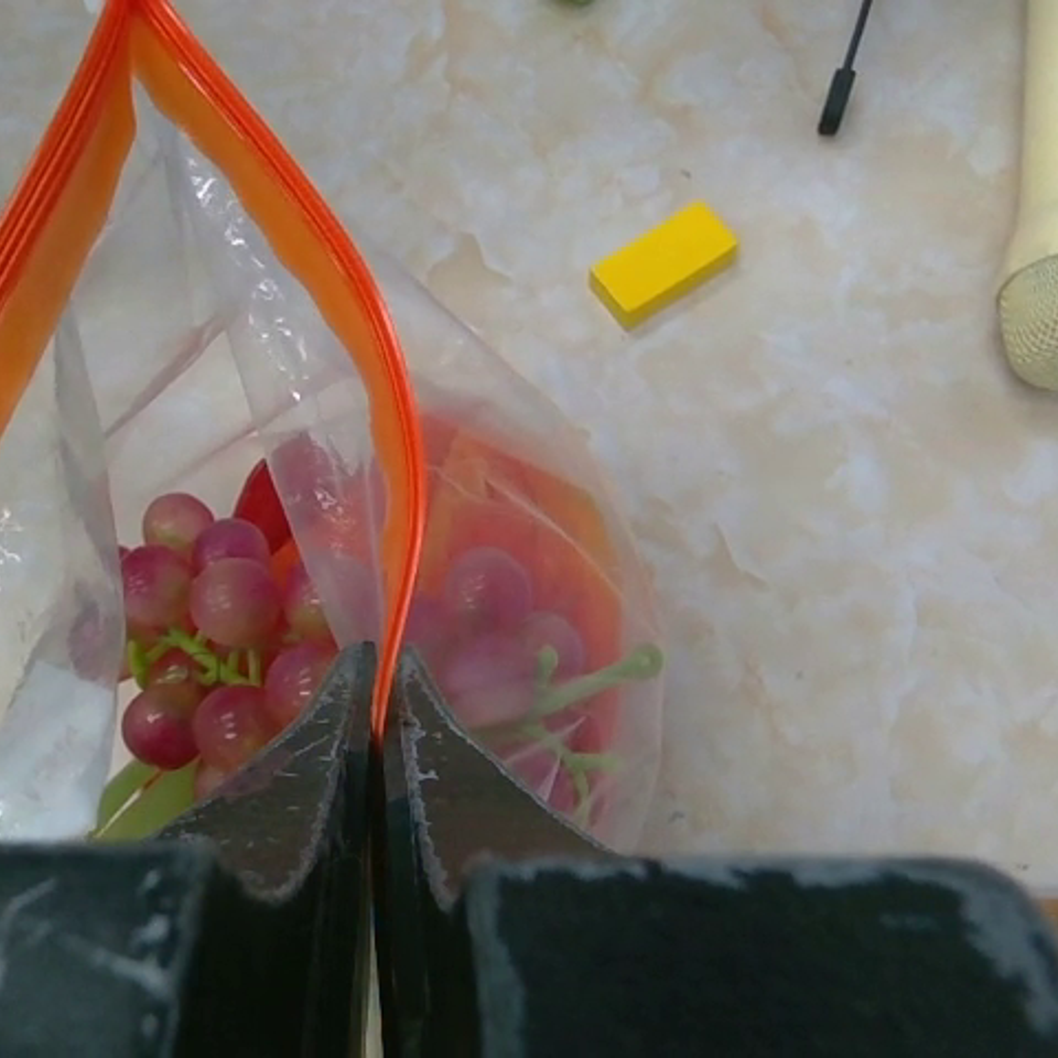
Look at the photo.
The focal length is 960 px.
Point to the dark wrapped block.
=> Dark wrapped block not visible
